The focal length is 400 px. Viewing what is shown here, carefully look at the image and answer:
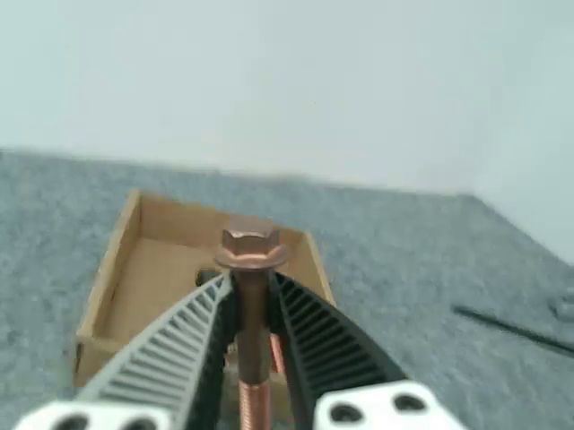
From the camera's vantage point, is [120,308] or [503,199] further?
[503,199]

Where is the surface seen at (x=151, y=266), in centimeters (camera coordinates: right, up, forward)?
(-11.1, -4.1, 33.0)

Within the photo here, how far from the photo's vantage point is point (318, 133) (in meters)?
0.553

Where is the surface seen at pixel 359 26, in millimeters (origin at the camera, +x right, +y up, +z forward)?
(87, 229, 487)

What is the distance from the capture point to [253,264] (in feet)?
0.363

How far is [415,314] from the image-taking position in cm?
38.2

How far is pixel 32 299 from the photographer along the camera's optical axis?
0.894 ft

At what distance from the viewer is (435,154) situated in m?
0.652

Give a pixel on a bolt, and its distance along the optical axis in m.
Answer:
(248, 246), 0.112 m

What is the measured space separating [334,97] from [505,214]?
0.401 metres

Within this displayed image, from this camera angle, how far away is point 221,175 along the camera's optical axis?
53.5 centimetres

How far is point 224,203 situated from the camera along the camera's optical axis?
18.52 inches

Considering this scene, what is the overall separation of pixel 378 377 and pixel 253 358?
2.12 inches

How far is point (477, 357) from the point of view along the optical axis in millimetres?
349

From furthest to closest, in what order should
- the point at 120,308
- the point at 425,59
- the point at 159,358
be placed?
the point at 425,59
the point at 120,308
the point at 159,358

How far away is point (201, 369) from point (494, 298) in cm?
45.1

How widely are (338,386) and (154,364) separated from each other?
0.039m

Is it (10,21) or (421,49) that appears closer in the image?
(10,21)
